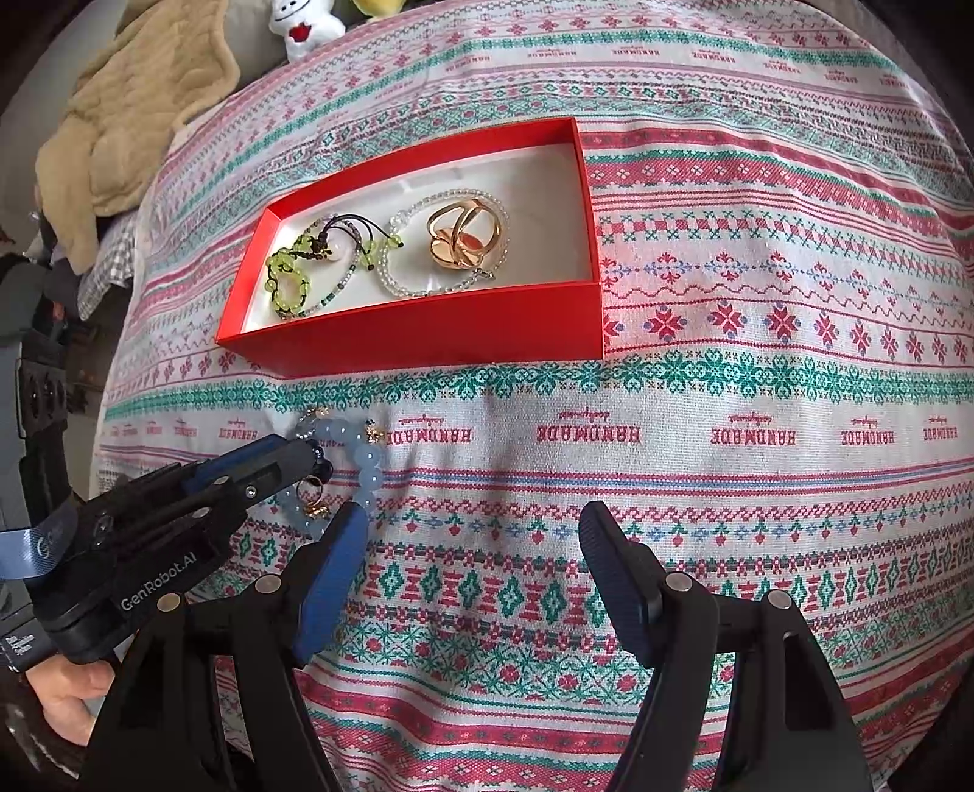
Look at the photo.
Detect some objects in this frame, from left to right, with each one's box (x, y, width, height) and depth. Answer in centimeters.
1. red box: [216, 118, 387, 259]; 12.2 cm
2. clear bead bracelet: [376, 189, 134, 109]; 15.9 cm

